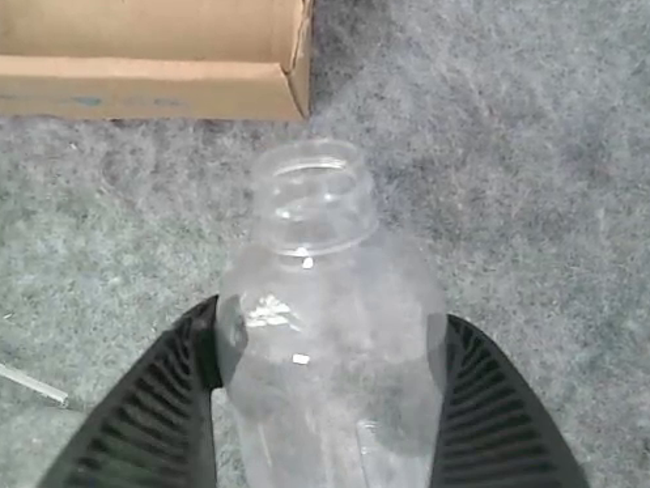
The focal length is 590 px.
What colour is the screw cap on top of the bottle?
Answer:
There is no cap on the bottle; its mouth is open.
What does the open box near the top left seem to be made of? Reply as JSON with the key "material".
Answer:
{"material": "cardboard"}
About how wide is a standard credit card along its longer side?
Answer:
A standard credit card is about 8.6 centimetres along its longer side.
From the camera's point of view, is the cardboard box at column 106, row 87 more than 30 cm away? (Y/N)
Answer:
N.
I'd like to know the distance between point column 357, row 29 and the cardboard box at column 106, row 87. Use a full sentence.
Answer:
The distance of point column 357, row 29 from the cardboard box at column 106, row 87 is about 8.3 cm.
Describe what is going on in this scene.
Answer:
Two black ridged gripper fingers are on either side of a clear bottle. Part of a brown box is at the top left, and a thin pale stick or tube lies at the lower left. Everything is over a mottled grey surface.
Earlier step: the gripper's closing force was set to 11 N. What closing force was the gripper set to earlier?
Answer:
The gripper's closing force was set to 11 N.
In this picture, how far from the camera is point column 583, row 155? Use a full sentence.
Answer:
The estimated depth of point column 583, row 155 from the camera is 18.8 cm.
